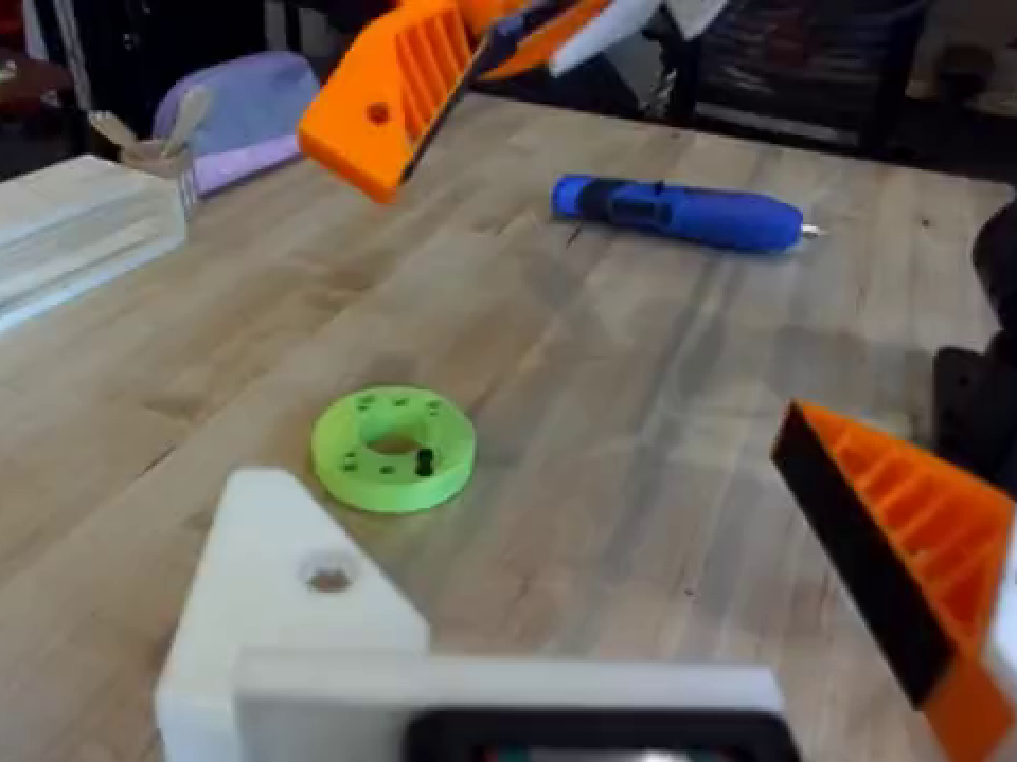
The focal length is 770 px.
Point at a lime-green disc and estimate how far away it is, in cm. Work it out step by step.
Position in the image: (395, 437)
Opposite edges: (312, 450), (473, 450)
Apparent span = 473 - 312 = 161 px
True span ≈ 8.7 cm
Distance = focal length × true span / apparent span = 770 × 8.7 / 161 = 41.6 cm
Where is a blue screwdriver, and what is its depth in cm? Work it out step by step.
Position in the image: (719, 219)
Opposite edges: (551, 199), (820, 231)
Apparent span = √((820 - 551)² + (231 - 199)²) = 271 px
True span ≈ 24.3 cm
Distance = focal length × true span / apparent span = 770 × 24.3 / 271 = 69.0 cm
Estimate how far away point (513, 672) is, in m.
0.083
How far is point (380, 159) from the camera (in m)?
0.271
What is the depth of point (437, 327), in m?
0.556
